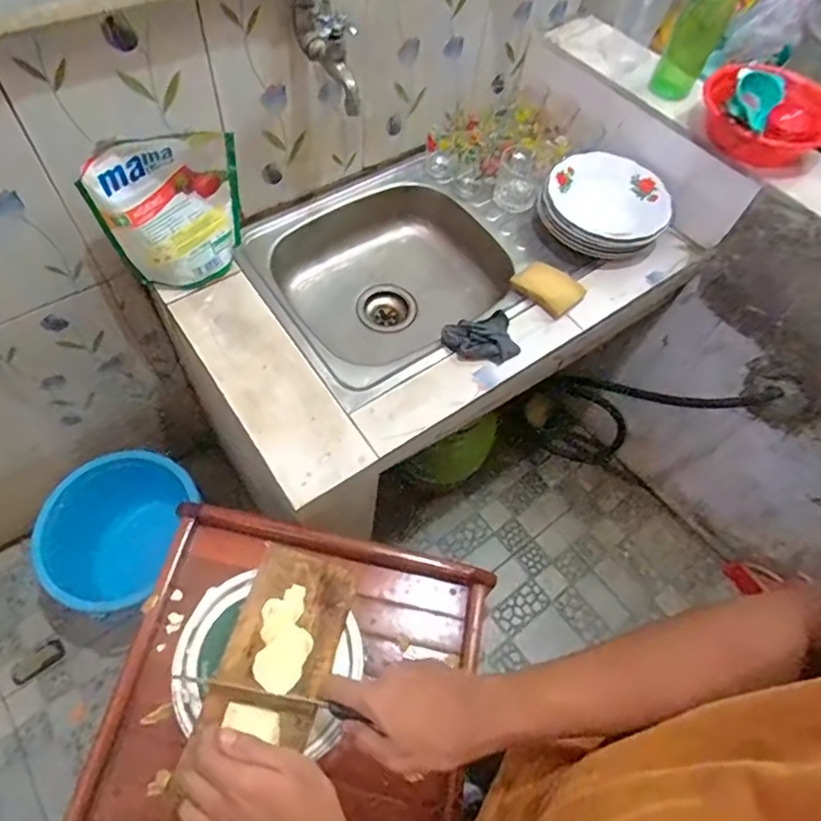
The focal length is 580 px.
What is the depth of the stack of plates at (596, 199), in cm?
101.8
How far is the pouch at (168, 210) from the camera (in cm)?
83.8
